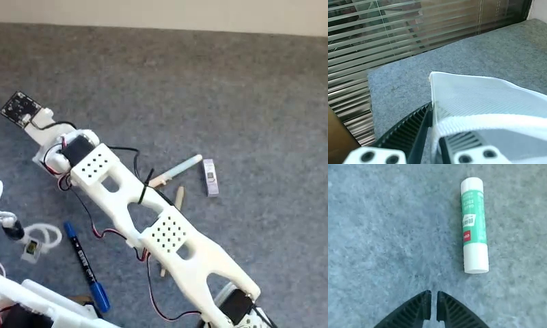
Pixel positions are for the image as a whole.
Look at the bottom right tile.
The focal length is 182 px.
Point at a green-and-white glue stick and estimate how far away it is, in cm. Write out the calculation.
Pixel: (474, 224)
Endpoints: (472, 177), (476, 273)
Size in pixels = √((476 - 472)² + (273 - 177)²) = 96 px
Physical size ≈ 8.6 cm
Distance from the camera = focal length · physical size / size in pixels = 182 · 8.6 / 96 = 16.3 cm
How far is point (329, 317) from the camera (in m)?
0.140
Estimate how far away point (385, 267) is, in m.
0.152
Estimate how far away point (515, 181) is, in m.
0.186
